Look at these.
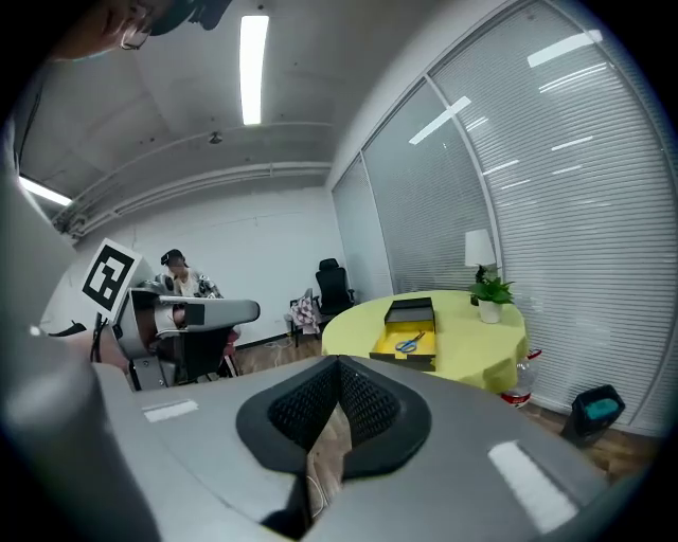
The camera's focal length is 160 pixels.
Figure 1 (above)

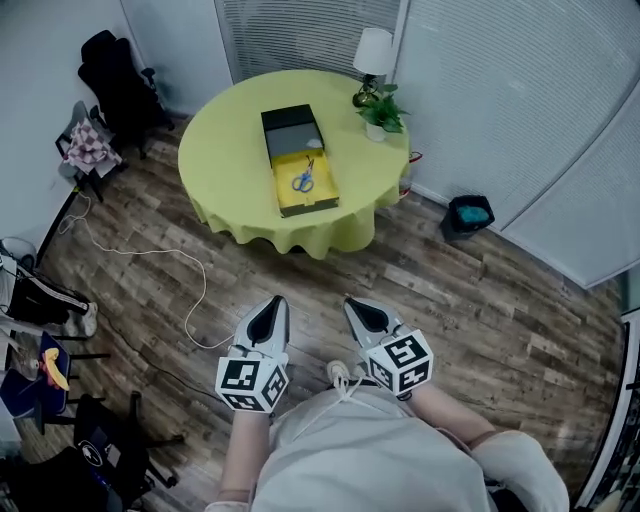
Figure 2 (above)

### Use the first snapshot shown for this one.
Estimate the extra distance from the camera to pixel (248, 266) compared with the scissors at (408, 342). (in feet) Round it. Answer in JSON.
{"answer_ft": 6}

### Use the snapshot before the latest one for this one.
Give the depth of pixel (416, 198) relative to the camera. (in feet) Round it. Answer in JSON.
{"answer_ft": 4}

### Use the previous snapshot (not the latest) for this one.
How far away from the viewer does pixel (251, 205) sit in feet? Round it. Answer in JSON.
{"answer_ft": 8}

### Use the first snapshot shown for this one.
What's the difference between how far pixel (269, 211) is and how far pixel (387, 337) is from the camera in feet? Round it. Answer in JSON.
{"answer_ft": 6}

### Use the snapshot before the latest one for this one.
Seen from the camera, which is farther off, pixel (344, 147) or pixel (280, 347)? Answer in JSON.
{"answer": "pixel (280, 347)"}

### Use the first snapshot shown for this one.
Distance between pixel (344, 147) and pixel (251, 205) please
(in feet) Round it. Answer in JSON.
{"answer_ft": 6}

